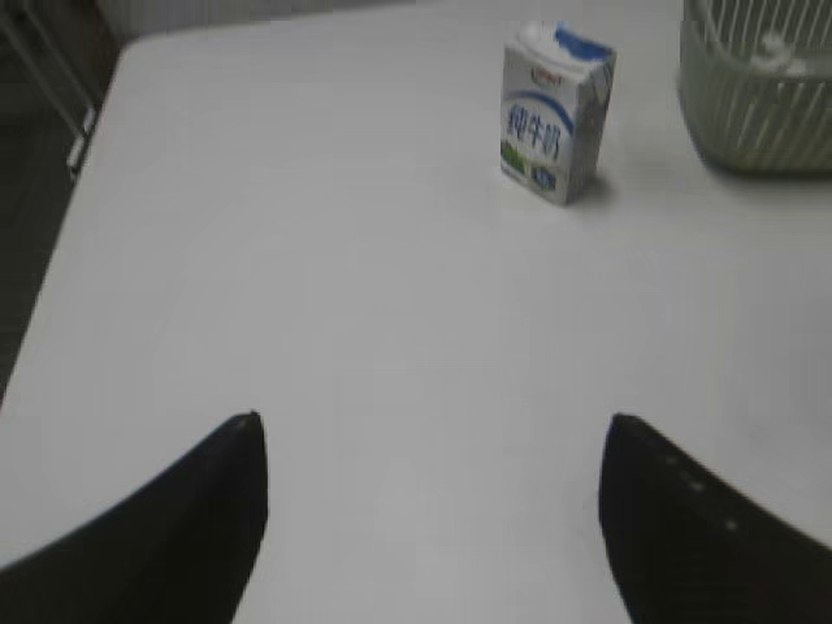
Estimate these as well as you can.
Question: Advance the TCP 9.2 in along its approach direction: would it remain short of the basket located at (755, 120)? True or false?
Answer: true

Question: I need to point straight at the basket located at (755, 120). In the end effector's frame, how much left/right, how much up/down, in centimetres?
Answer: right: 22.0 cm, then up: 3.1 cm

